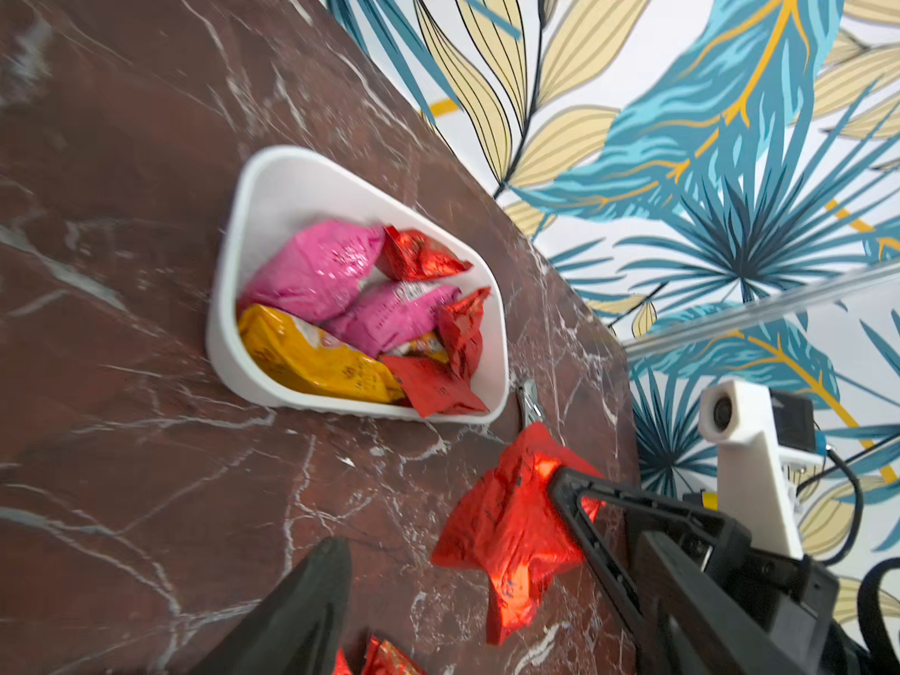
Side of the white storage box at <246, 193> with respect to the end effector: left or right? Confirmed: left.
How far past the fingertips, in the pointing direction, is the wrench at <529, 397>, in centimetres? 34.3 centimetres from the fingertips.
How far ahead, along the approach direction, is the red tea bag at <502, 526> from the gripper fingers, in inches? 2.5 inches or so.
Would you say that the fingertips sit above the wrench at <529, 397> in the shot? No.
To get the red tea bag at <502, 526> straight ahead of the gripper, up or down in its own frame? Move the gripper down.
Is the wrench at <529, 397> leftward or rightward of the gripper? Right, I think.
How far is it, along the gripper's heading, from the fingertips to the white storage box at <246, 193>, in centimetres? Roughly 16.6 centimetres.
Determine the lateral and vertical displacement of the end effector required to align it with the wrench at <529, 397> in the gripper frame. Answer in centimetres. Shift 4.8 centimetres right and 20.1 centimetres down.
